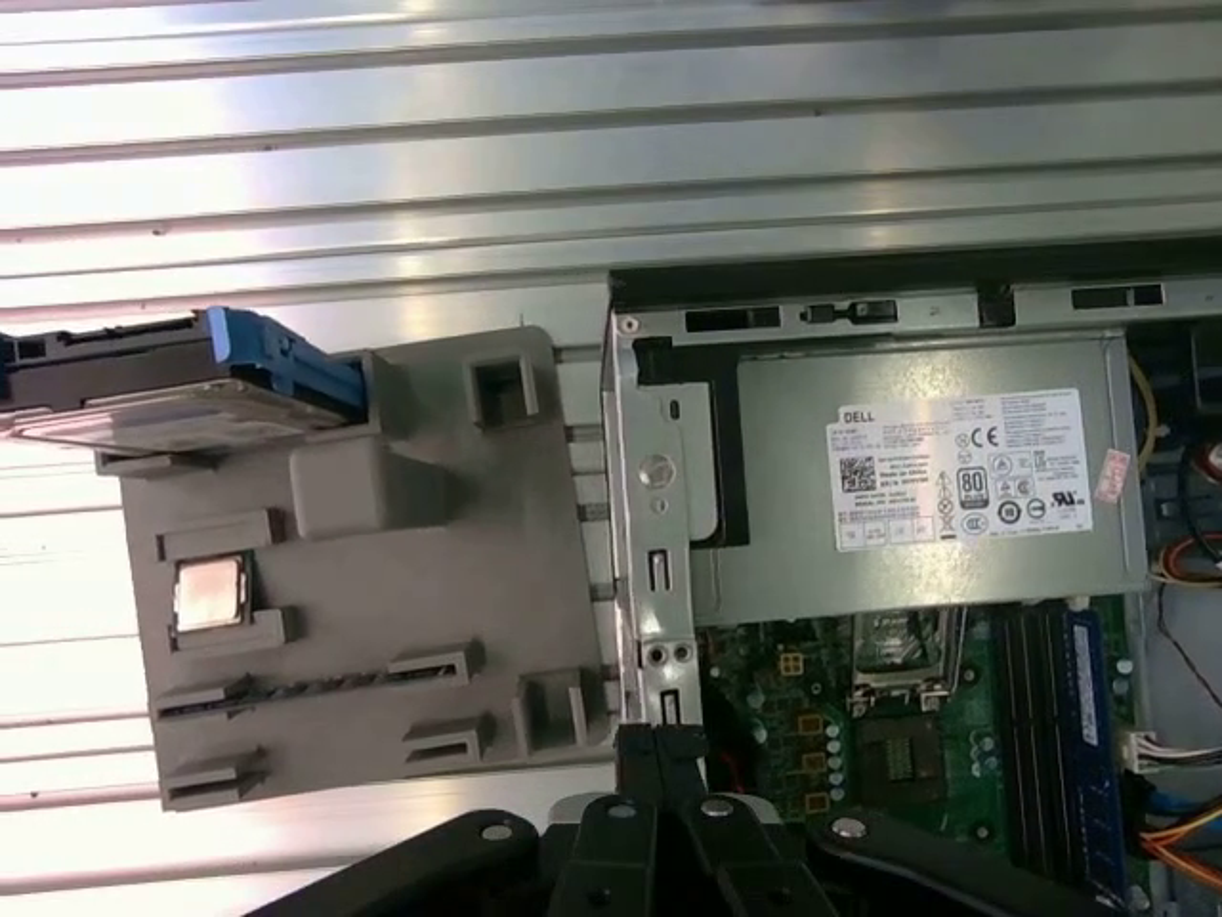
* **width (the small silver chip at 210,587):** 1.3 inches
